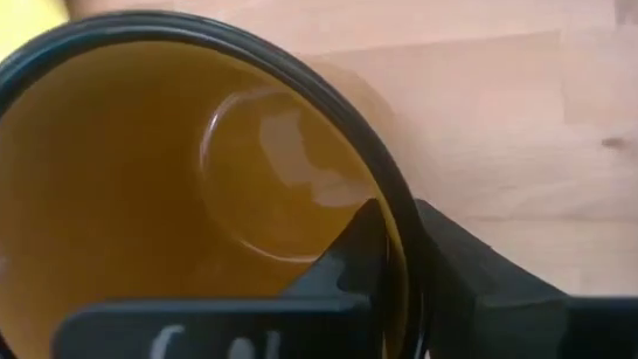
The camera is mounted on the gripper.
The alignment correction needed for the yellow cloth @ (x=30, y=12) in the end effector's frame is 24 centimetres left and 5 centimetres up.
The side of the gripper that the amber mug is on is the left.
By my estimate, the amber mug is 16 centimetres from the camera.
